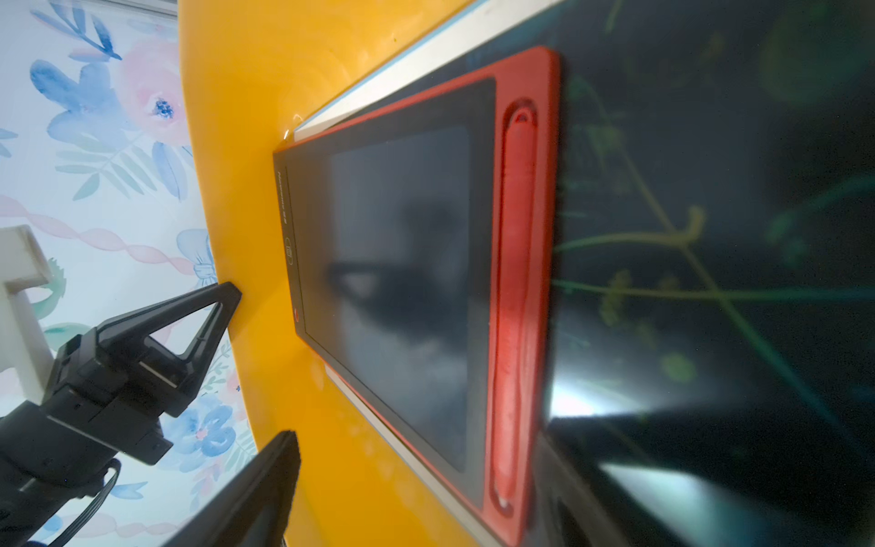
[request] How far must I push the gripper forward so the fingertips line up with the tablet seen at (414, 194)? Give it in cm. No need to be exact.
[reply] It's 5 centimeters.
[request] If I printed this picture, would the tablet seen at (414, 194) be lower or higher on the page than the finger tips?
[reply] In the picture, the tablet seen at (414, 194) appears higher than the finger tips.
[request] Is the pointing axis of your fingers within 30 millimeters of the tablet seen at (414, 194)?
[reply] no
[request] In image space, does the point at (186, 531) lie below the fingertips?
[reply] Yes.
